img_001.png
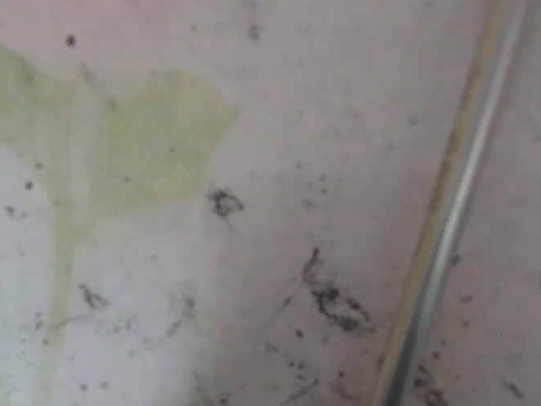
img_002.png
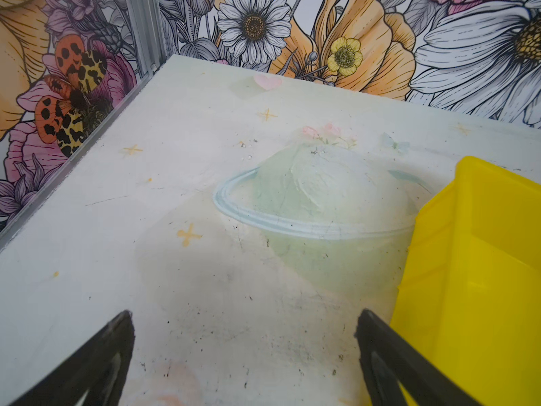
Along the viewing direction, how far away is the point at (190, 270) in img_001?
8.7 cm

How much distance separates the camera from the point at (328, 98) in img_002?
41.3 cm

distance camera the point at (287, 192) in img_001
7.9 cm

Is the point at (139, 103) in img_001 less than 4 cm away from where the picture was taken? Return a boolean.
false

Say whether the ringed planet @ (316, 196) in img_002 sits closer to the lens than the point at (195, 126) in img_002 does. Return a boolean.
true

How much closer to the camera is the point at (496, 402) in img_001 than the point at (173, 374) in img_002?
8.3 cm

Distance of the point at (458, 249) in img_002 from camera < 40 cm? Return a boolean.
true

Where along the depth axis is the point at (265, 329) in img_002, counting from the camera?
19.0 cm

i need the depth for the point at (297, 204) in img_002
26.6 cm

